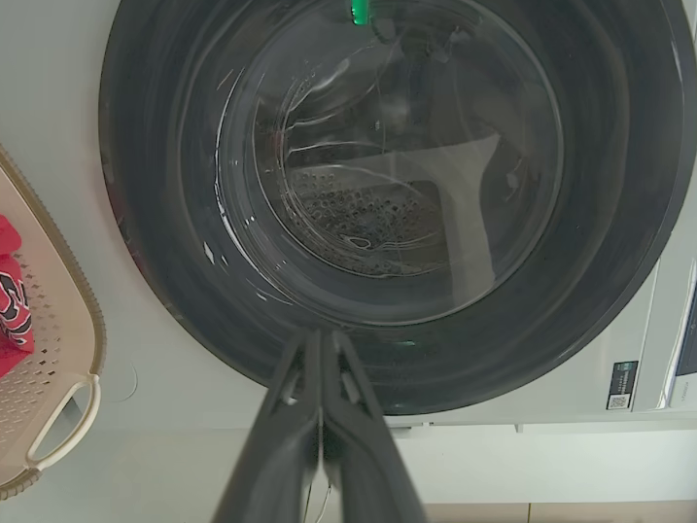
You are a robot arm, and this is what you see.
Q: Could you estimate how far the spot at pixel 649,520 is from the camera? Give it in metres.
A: The depth is 3.075 metres.
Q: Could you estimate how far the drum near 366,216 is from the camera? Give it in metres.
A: The depth is 0.474 metres.
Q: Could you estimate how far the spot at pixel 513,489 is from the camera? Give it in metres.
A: The depth is 3.064 metres.
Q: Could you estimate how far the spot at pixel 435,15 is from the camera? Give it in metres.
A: The depth is 0.395 metres.
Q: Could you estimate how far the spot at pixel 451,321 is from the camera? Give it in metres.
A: The depth is 0.483 metres.
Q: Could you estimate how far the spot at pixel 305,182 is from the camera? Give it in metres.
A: The depth is 0.461 metres.
